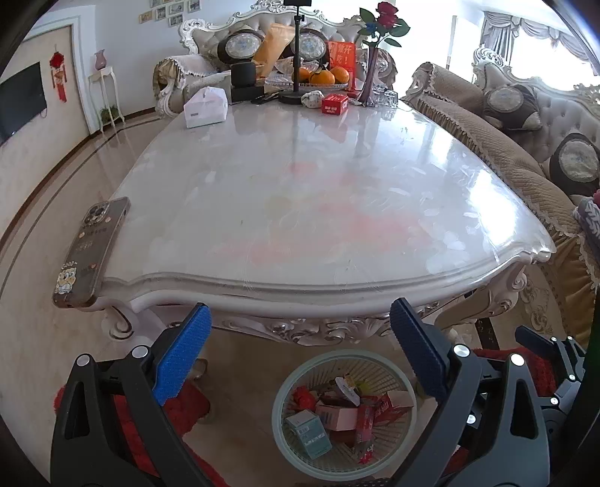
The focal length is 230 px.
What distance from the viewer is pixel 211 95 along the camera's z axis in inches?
15.65

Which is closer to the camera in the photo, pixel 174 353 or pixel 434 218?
pixel 174 353

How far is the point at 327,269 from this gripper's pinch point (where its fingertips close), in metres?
0.062

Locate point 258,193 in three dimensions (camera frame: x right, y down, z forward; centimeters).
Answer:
(-4.6, -5.7, 25.3)

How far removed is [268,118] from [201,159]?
211 mm

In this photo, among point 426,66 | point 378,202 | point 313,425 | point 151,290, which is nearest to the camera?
point 151,290

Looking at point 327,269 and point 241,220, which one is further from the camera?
point 241,220

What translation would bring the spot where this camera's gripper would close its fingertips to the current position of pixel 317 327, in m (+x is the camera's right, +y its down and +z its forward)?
(0.023, 0.075, 0.156)

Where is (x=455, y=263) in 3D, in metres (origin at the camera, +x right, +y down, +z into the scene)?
(0.157, 0.020, 0.193)

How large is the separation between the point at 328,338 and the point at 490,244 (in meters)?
0.254

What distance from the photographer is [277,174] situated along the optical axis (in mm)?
281

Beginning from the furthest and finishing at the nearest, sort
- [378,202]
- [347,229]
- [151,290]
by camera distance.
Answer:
1. [378,202]
2. [347,229]
3. [151,290]

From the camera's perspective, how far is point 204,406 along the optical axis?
0.425m

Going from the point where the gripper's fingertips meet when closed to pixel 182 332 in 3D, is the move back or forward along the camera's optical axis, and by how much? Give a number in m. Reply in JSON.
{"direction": "back", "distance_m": 0.051}

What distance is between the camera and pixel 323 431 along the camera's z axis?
0.292m

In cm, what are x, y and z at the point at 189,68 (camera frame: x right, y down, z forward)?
(-77.8, -123.1, 113.1)

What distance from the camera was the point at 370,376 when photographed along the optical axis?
1.261 ft

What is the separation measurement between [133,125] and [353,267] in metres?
3.419

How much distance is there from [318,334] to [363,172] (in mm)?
232

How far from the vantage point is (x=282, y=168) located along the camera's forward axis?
0.294 m

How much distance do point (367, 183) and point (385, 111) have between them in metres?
0.441

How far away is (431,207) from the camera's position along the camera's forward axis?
0.825 feet

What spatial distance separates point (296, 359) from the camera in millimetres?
574

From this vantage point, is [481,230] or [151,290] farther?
[481,230]

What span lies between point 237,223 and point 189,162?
174 mm

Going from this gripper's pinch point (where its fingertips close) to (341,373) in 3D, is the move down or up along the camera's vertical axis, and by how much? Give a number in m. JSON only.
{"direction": "down", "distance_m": 0.227}

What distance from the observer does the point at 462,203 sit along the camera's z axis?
0.862 feet
